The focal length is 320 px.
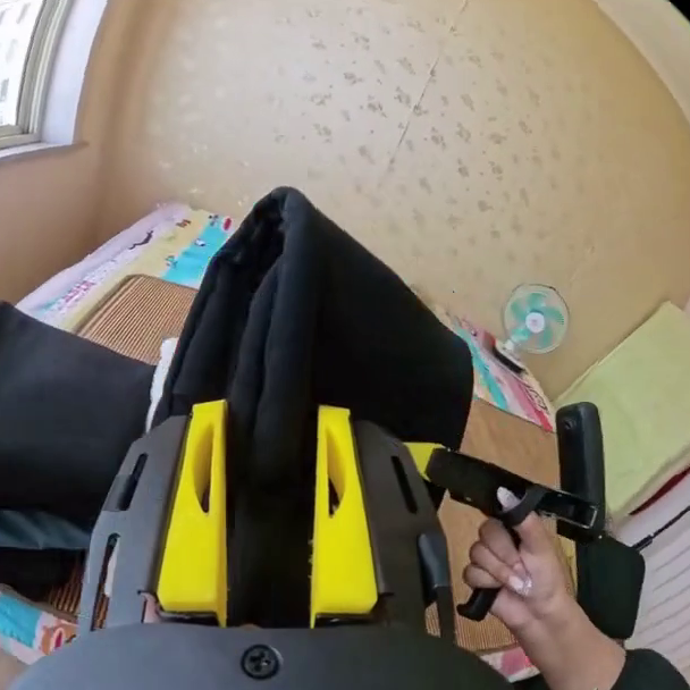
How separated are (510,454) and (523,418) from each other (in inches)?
12.10

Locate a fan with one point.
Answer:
[536, 317]

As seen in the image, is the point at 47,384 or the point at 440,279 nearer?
the point at 47,384

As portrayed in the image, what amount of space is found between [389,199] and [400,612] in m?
1.50

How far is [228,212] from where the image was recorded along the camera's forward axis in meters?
1.34

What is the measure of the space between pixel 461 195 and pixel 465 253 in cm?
27.3

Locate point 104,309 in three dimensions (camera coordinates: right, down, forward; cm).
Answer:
(-52.4, -10.6, 58.7)

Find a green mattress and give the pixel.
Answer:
(664, 395)

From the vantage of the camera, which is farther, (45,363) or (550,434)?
(550,434)

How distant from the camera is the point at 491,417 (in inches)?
41.16

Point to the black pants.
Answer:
[318,310]

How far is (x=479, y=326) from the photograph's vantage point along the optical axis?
1701mm

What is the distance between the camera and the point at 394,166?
1.30m

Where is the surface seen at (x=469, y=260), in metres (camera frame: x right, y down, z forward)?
(0.606, -0.421, 1.523)

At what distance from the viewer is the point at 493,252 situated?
1506 mm

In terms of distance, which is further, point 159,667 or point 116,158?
point 116,158

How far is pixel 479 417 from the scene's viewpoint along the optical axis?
100.5 centimetres

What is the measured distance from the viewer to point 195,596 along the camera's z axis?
0.153 ft

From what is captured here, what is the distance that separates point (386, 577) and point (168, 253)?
107.1 centimetres

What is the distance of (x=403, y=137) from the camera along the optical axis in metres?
1.24
